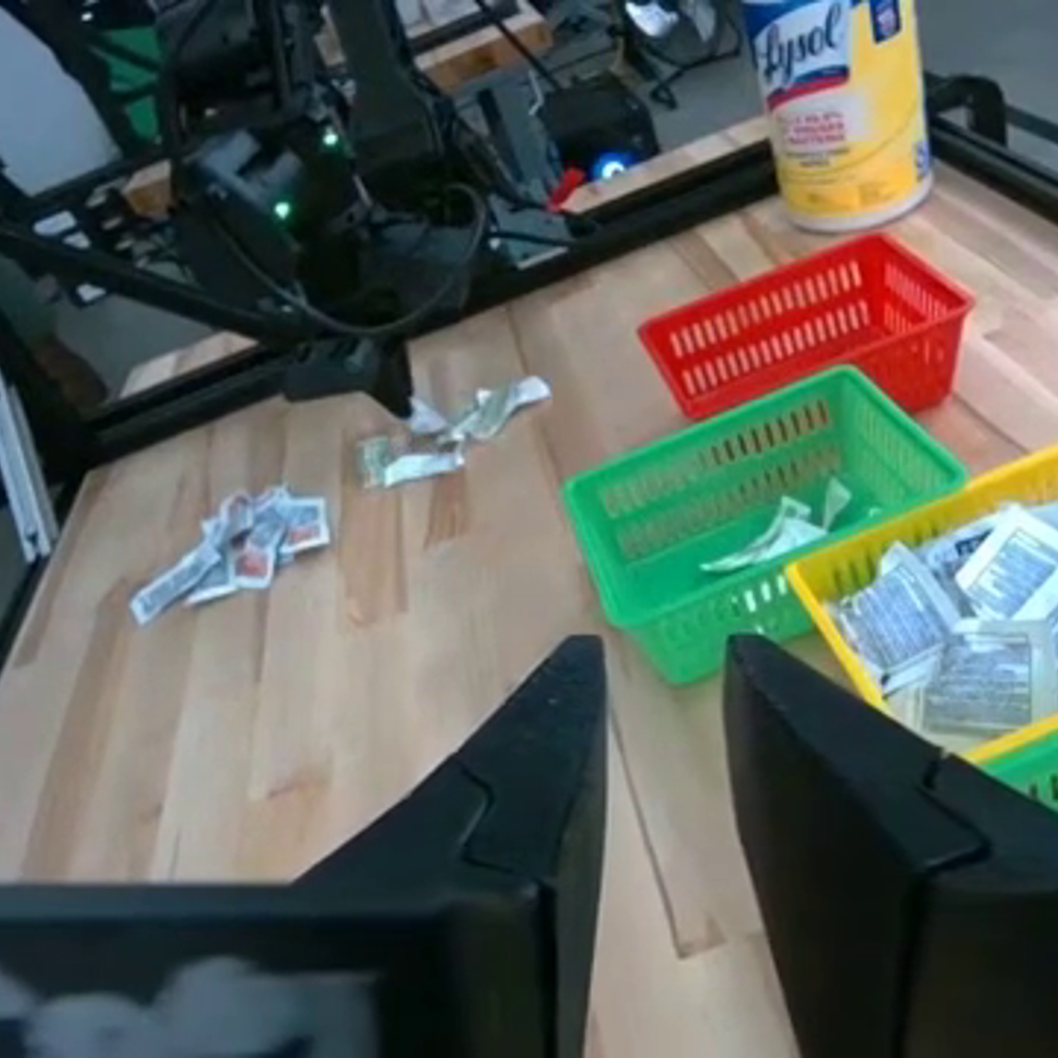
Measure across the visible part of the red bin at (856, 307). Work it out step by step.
Actual size ≈ 17.4 cm
Edge pixels: (641, 332), (961, 319)
Apparent size = √((961 - 641)² + (332 - 319)²) = 320 px
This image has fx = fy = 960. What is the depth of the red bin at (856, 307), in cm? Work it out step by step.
Distance from the camera = focal length · actual size / apparent size = 960 · 17.4 / 320 = 52.2 cm
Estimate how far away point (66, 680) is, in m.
0.568
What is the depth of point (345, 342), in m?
0.558
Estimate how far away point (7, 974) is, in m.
0.035
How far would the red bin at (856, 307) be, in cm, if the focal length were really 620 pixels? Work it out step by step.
Distance from the camera = focal length · actual size / apparent size = 620 · 17.4 / 320 = 33.7 cm
